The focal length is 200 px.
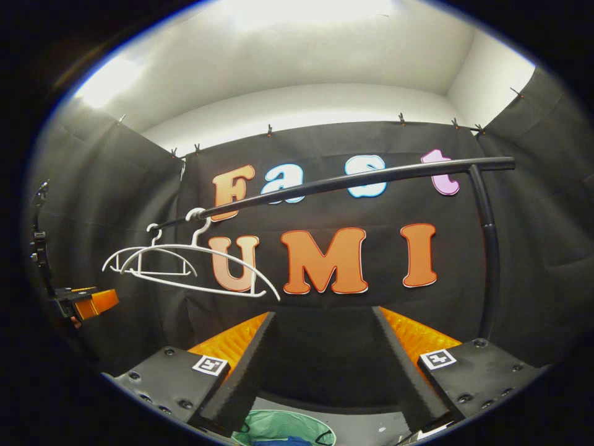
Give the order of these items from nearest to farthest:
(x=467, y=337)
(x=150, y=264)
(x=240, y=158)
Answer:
1. (x=467, y=337)
2. (x=150, y=264)
3. (x=240, y=158)

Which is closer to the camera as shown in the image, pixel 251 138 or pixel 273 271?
pixel 273 271

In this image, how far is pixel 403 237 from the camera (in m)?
0.773

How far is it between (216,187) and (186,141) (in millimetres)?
1282

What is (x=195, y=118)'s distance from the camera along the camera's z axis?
2.002 metres

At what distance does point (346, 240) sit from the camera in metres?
0.841

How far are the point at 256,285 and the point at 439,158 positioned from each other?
4.076ft

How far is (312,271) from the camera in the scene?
0.843 m

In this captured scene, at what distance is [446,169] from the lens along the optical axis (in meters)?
0.216

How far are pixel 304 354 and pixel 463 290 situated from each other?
0.821 m

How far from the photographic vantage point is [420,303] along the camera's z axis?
66.6 centimetres

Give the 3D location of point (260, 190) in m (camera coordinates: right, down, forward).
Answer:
(-0.198, -0.199, 1.049)

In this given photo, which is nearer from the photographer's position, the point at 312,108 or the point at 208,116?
the point at 312,108

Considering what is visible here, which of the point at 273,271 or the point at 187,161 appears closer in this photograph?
the point at 273,271

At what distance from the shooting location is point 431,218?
0.756 meters

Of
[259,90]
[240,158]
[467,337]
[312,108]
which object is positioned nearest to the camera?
[467,337]

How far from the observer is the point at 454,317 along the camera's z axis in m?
0.587

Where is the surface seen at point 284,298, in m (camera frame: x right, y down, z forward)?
(-0.062, 0.394, 0.852)

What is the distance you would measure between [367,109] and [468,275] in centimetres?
171.5

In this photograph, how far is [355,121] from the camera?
1.115m

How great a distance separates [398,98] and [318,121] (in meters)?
1.192

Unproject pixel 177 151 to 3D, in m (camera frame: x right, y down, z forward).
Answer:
(-1.091, -0.722, 1.438)

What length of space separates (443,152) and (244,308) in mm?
1474
